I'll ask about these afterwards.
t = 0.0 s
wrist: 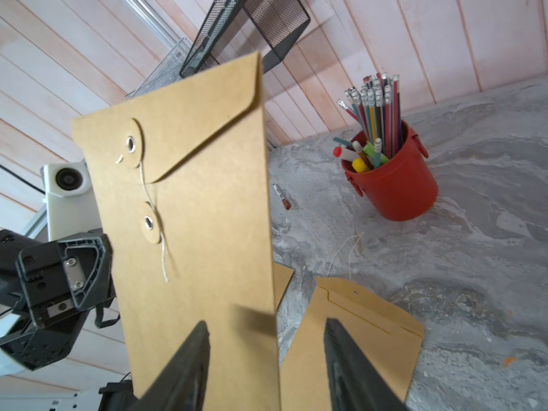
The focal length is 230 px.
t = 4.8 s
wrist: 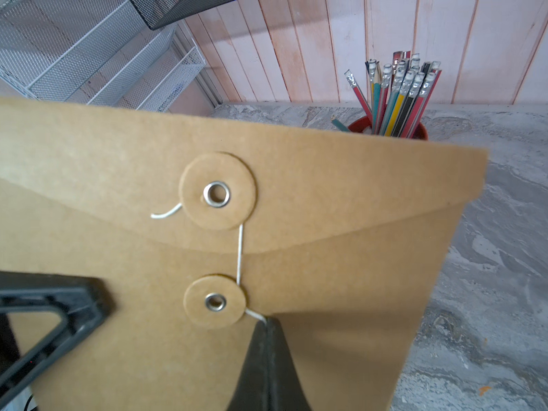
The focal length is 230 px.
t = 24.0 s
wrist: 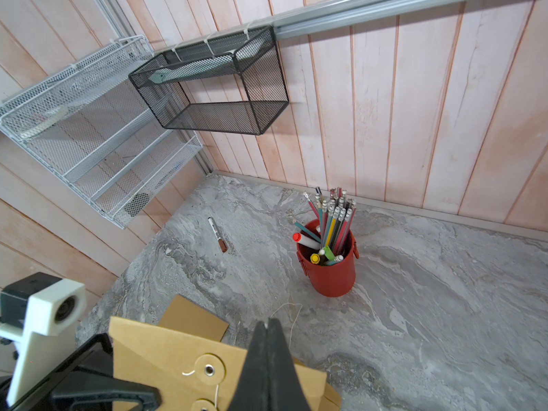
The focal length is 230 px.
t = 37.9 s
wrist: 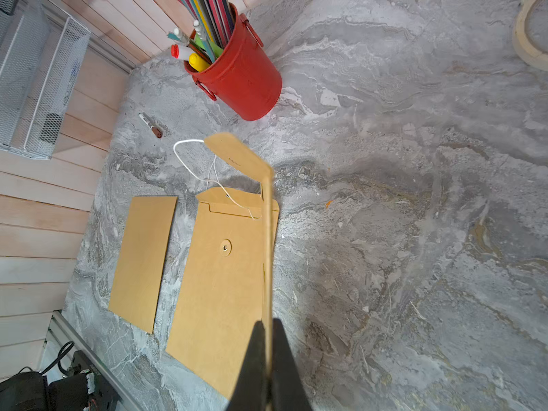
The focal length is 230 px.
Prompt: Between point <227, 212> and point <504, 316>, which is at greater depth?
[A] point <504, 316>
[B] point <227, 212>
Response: [B]

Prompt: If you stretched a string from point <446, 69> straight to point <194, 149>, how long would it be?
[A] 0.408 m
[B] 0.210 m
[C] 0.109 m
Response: [A]

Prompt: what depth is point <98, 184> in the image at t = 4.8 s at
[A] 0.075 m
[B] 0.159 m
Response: [A]

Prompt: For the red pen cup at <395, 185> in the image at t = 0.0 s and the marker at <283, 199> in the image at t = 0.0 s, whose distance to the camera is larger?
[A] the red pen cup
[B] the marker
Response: [B]

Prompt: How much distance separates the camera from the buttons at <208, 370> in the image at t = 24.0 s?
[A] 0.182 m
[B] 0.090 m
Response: [A]

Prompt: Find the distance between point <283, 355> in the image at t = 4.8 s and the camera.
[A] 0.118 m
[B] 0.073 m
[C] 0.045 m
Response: [B]

